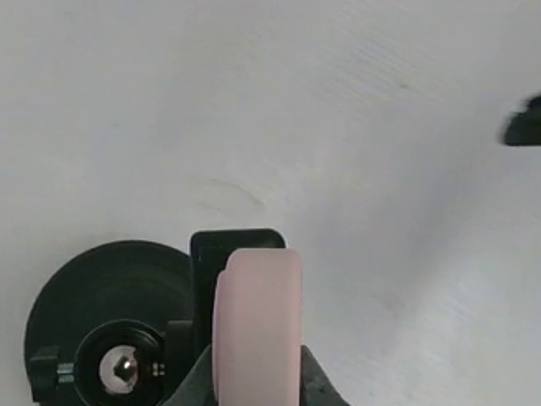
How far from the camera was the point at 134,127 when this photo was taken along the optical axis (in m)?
0.370

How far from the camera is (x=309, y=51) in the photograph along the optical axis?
399 mm

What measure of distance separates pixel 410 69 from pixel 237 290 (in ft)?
1.082

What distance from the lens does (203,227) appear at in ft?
1.186

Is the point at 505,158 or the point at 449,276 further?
the point at 505,158

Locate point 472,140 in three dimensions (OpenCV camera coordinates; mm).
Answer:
(123, -37, 401)

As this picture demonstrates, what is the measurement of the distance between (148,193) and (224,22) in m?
0.113

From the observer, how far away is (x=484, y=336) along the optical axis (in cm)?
37.1

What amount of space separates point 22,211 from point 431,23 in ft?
0.883

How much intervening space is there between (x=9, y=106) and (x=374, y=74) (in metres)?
0.211

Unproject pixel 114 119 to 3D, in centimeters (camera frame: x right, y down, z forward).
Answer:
(-8.8, -4.6, 37.0)

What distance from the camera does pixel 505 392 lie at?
364mm

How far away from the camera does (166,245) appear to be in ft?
1.152

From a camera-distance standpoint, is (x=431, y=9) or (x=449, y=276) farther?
(x=431, y=9)

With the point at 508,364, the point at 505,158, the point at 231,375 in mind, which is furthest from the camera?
the point at 505,158

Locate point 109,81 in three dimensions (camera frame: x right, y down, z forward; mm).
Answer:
(-91, -68, 375)

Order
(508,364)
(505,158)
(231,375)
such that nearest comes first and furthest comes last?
(231,375) < (508,364) < (505,158)

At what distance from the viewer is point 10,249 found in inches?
13.50

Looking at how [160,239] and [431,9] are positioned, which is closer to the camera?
[160,239]

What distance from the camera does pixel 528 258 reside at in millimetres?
387

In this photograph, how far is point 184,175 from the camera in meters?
0.368

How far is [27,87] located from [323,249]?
0.188m

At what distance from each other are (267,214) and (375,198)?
2.57 inches
